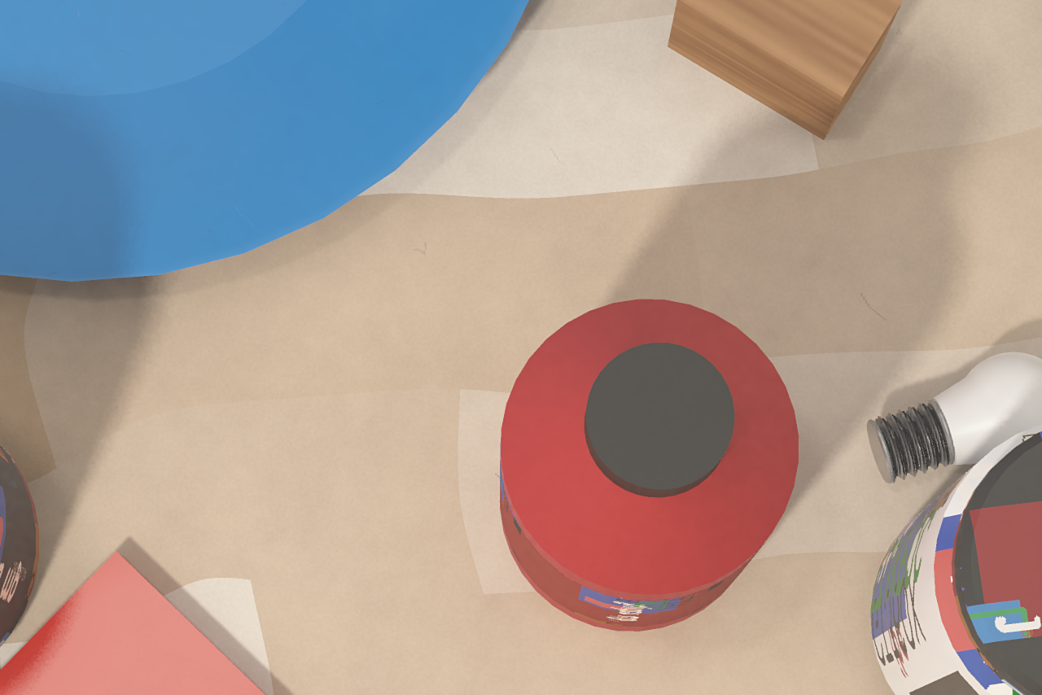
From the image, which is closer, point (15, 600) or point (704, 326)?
point (704, 326)

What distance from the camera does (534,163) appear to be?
76.5cm

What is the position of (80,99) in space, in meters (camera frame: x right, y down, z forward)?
(-0.110, -0.062, 0.763)

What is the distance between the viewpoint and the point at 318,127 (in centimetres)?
75.1

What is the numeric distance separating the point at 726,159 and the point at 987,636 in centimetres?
19.1

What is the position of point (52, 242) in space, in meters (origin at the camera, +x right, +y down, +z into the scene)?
(-0.114, -0.025, 0.739)

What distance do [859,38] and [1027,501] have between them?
0.155 metres

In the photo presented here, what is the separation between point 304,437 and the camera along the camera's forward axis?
0.753 m

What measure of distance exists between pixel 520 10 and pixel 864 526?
0.152 metres

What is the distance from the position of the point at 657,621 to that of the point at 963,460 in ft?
0.279

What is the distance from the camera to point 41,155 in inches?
29.71

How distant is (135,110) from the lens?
2.497 feet

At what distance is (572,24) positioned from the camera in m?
0.772

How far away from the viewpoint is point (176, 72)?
0.765m

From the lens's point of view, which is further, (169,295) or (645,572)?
(169,295)

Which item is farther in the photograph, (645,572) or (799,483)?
(799,483)

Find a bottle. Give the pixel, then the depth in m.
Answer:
(644, 462), 0.611 m

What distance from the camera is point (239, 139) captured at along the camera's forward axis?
754mm
